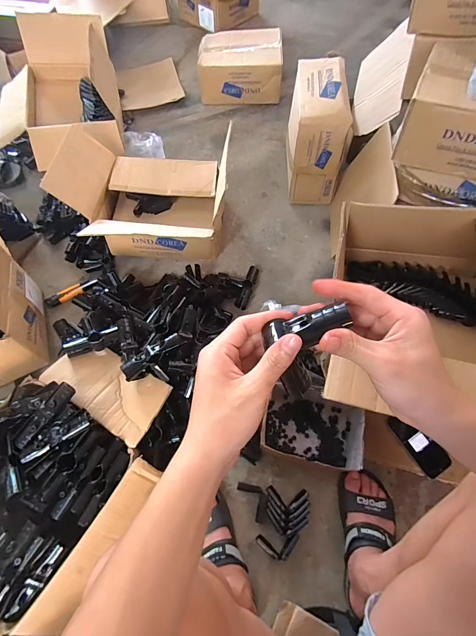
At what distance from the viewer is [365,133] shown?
1.116m

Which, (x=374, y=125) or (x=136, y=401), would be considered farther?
(x=374, y=125)

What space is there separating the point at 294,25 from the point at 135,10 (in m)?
0.862

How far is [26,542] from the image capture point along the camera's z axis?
52.3 centimetres

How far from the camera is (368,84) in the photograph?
1127mm

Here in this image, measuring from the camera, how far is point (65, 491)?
1.843 feet

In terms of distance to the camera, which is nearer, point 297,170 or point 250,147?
point 297,170

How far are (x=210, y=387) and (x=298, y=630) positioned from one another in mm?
509

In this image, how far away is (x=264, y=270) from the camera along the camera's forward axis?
3.157ft

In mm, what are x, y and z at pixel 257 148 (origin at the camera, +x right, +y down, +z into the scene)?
(76, -645, 1215)

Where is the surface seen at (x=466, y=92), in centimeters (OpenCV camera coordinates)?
(46.5, -45.7, 64.7)

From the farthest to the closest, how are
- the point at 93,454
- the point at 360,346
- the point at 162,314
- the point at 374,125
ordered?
the point at 374,125 → the point at 162,314 → the point at 93,454 → the point at 360,346

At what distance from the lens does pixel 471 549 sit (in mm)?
340

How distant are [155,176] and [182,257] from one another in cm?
24.9

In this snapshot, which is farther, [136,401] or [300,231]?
[300,231]

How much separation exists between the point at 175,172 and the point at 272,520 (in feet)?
3.111

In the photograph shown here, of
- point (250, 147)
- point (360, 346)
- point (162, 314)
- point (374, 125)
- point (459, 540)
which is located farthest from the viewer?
point (250, 147)

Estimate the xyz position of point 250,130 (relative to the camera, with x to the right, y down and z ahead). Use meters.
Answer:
(0.050, -0.747, 1.271)

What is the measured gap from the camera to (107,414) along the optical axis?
644 mm

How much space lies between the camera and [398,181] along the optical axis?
828mm

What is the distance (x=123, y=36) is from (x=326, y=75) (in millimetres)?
1273

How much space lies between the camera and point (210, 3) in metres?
1.556

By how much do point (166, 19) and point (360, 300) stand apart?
2.054 meters
